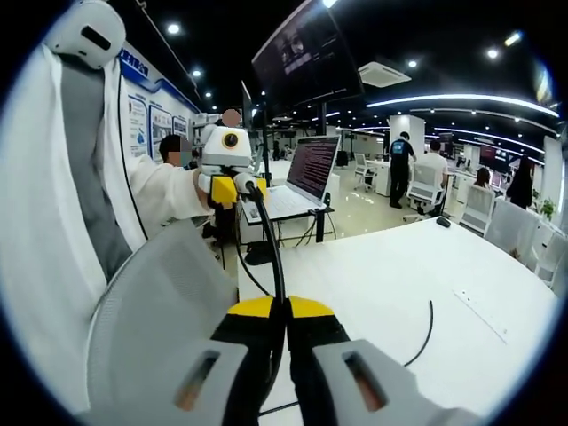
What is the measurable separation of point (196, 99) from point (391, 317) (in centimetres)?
472.5

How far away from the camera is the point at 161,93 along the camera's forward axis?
1908 millimetres

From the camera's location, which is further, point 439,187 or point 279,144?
point 279,144

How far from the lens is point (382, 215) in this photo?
9.316 feet

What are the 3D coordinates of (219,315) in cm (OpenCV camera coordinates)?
(-14.2, 22.4, 35.3)

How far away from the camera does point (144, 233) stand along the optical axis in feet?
0.90

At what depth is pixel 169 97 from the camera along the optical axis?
2.21m

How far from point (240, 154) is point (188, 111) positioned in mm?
4213

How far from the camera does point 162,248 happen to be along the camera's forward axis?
28.4cm

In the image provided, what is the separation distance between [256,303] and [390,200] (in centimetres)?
406.7

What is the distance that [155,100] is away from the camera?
1.78 meters

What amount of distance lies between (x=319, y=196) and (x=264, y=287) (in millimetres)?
342

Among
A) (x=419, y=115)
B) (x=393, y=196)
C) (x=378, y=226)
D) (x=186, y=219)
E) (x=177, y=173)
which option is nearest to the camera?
(x=177, y=173)

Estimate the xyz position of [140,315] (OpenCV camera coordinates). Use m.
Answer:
(-0.200, 0.142, 0.175)

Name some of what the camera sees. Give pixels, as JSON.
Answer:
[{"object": "gland", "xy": [244, 185]}, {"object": "cable", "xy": [277, 258]}]

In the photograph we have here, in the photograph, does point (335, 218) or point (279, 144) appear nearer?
point (335, 218)

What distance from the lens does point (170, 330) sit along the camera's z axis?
214mm

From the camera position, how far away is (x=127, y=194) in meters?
0.24
